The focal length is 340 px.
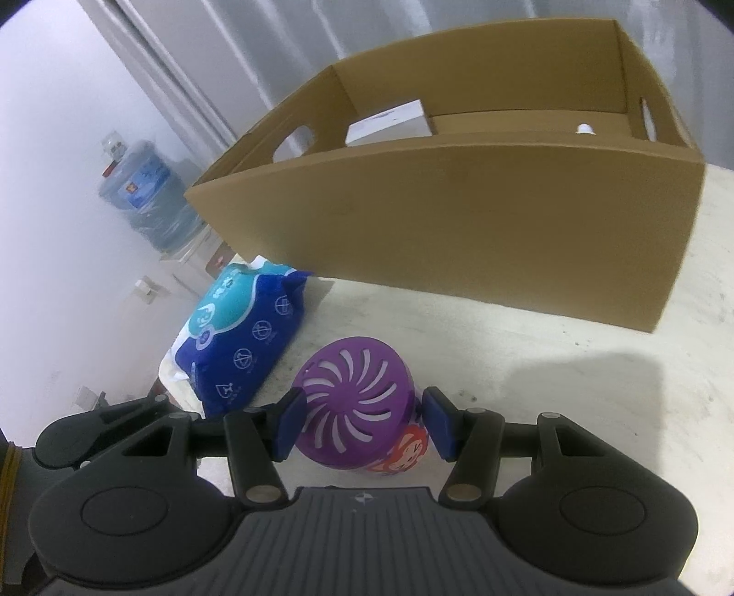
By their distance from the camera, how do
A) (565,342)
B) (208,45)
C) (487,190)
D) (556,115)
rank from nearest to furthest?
1. (487,190)
2. (565,342)
3. (556,115)
4. (208,45)

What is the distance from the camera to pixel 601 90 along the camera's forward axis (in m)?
0.251

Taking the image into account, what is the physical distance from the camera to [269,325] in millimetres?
275

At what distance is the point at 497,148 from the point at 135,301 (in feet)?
4.679

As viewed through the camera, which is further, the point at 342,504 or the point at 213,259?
the point at 213,259

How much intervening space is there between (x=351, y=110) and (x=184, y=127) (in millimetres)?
672

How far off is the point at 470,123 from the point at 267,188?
277mm

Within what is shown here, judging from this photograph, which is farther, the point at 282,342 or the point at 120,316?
the point at 120,316

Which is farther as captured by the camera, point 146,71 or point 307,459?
point 146,71

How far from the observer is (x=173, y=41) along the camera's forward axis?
492mm

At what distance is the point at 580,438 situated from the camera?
0.068 meters

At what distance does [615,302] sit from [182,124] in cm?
108.0

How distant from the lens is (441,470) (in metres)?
0.165

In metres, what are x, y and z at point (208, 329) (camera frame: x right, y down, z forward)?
(-0.121, 0.019, 0.255)

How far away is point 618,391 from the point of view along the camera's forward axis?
156 millimetres

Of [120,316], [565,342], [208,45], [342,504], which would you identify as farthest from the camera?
[120,316]

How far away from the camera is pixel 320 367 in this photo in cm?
14.9

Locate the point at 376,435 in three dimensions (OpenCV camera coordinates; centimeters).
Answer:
(0.5, 4.7, 12.0)

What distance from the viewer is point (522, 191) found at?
0.137 meters

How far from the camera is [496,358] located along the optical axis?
20.8cm

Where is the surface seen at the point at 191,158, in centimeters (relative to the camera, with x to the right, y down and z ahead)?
(-69.8, -60.5, 119.4)

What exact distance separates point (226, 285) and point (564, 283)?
255 millimetres

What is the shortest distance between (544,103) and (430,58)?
149mm
